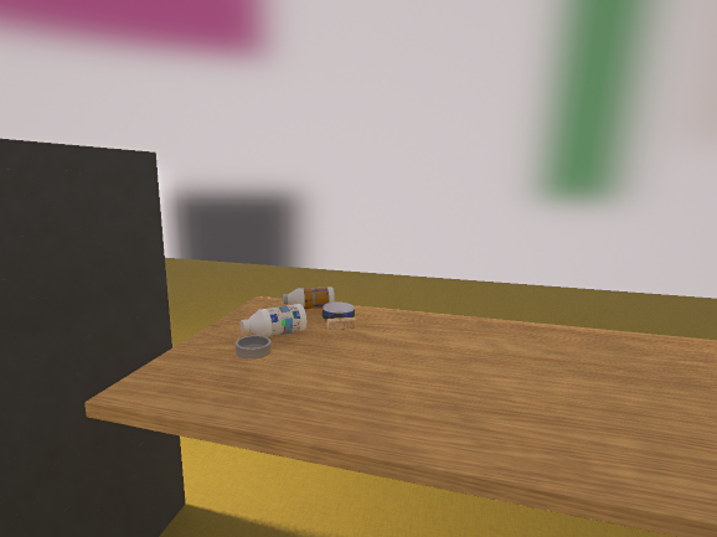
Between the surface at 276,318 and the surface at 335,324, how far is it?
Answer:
157 mm.
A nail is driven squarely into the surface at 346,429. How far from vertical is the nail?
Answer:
0°.
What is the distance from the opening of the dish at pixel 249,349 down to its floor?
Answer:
19 mm.
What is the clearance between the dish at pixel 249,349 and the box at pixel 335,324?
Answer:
173 mm.
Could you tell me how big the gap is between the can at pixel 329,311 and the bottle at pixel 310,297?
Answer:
33 mm.
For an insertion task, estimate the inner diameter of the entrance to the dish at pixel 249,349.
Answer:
66 mm.
